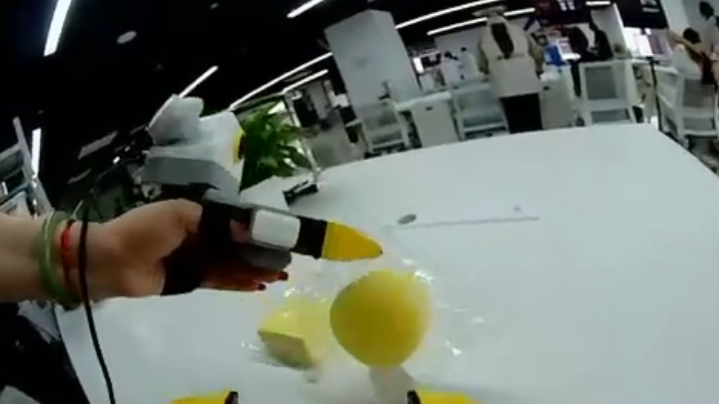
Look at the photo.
To fit around the round yellow block at (x=378, y=314), the fingers should spread 3.0 in.
The round yellow block at (x=378, y=314) lies at roughly 9.3 in from the camera.
A string stretched from the round yellow block at (x=378, y=314) to the potted plant at (x=274, y=155) would measure 26.5 in.
